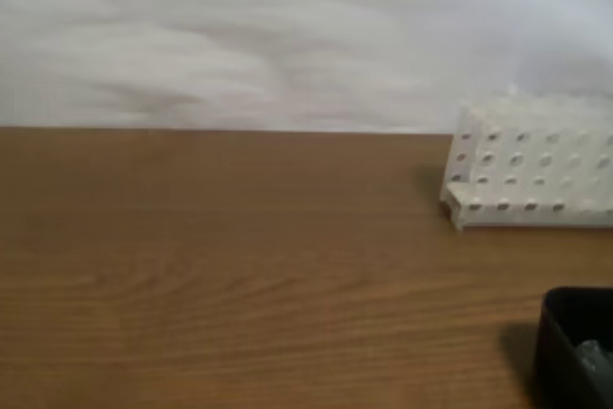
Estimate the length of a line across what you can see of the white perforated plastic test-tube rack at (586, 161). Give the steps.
Physical size: about 10.0 cm
Edge pixels: (582, 225), (585, 97)
Size in the image = sqrt((585 - 582)^2 + (225 - 97)^2) = 128 px
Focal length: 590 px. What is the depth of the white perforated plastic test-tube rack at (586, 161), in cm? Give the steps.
Distance = focal length * physical size / size in the image = 590 * 10.0 / 128 = 46.1 cm
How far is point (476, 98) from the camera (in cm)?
45.4
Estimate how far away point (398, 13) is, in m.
0.56
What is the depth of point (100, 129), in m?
0.63
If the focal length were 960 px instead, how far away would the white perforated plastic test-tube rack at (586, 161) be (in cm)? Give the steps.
Distance = focal length * physical size / size in the image = 960 * 10.0 / 128 = 75.0 cm
